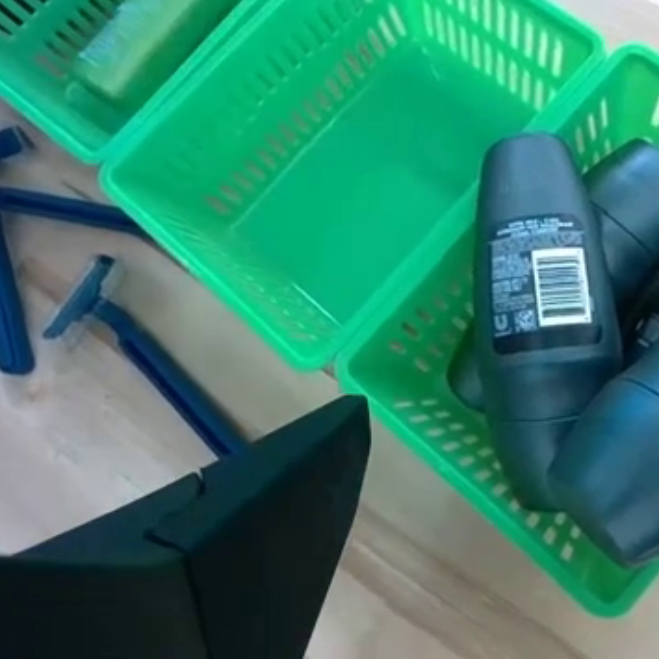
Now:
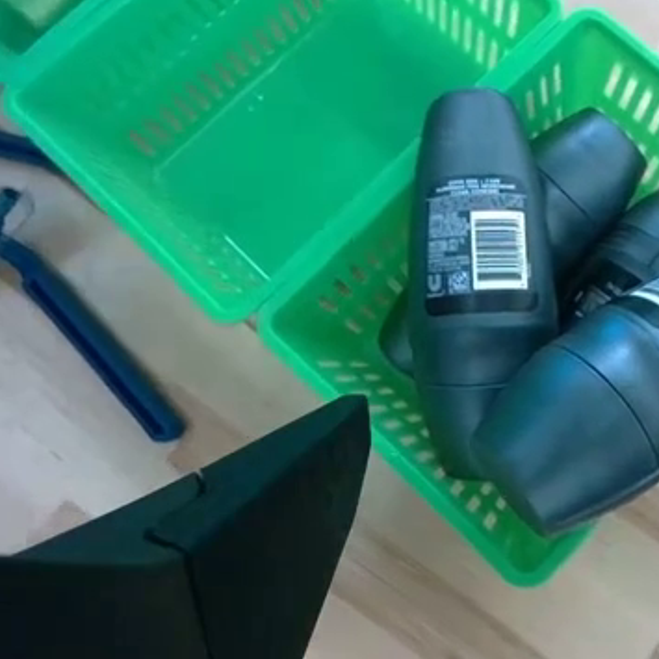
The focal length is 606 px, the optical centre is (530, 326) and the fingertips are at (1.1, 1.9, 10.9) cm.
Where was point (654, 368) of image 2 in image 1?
out of view
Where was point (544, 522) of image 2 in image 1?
[625, 553]
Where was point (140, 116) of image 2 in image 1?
[215, 180]
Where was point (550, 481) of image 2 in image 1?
[627, 511]
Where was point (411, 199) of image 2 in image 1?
[472, 242]
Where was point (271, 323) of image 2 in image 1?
[348, 369]
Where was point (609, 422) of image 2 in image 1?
out of view
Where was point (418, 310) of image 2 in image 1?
[487, 349]
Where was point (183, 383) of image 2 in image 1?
[263, 427]
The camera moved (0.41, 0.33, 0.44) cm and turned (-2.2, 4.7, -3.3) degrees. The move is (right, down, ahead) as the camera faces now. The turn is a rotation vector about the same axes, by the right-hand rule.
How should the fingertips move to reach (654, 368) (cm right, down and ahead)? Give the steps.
In image 1: out of view, so can't triangulate
Depth by eye ≈ 14.0 cm
Right of the camera = (x - centre x) × depth / focal length = (654 - 530) × 14.0 / 606 = 2.9 cm
Down from the camera = (y - centre y) × depth / focal length = (368 - 326) × 14.0 / 606 = 1.0 cm
From the fingertips = (right, down, depth) - fingertips = (2.9, 1.0, 14.0) - (1.1, 1.9, 10.9) = (1.8, -0.9, 3.1) cm
If I closed now, would that point be between the fingertips? no
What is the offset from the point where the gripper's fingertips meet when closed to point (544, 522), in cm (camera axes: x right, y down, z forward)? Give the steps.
In image 1: (625, 553)
Lens distortion: small
Without the rotation = (625, 553) rotated by (2.2, -4.7, 3.3) degrees = (561, 529)
Disparity in x = 561 - 544 = 17 px
Pixels from centre = 561 - 530 = 31 px
Depth = (focal length × move right - pixels from centre × move ahead) / disparity = (606 × 0.41 - 31 × 0.44) / 17 = (248.46 - 13.64) / 17 = 234.82 / 17 = 13.8 cm
Right of the camera = (x - centre x) × depth / focal length = (544 - 530) × 13.8 / 606 = 0.3 cm
Down from the camera = (y - centre y) × depth / focal length = (522 - 326) × 13.8 / 606 = 4.5 cm
From the fingertips = (right, down, depth) - fingertips = (0.3, 4.5, 13.8) - (1.1, 1.9, 10.9) = (-0.8, 2.6, 2.9) cm
If I closed now, would that point be between the fingertips? no
